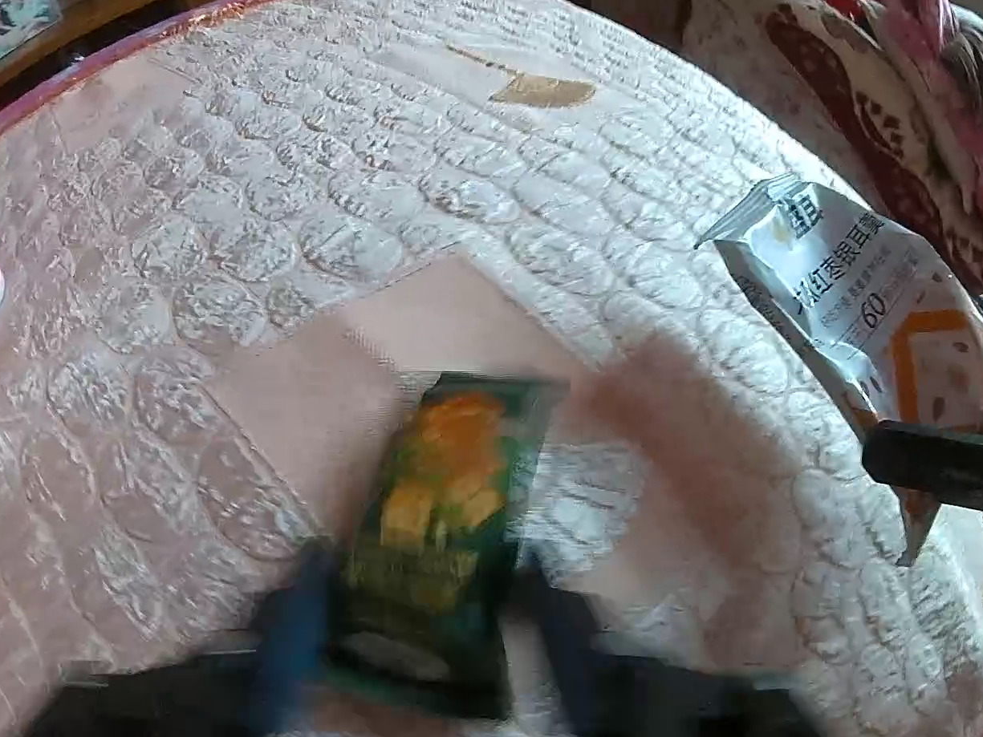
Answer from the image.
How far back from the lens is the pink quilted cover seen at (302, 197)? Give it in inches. 7.2 inches
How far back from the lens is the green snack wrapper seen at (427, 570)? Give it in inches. 3.8 inches
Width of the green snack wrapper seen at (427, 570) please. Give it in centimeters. 3.4 centimeters
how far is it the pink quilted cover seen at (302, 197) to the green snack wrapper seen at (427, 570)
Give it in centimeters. 16.1 centimeters
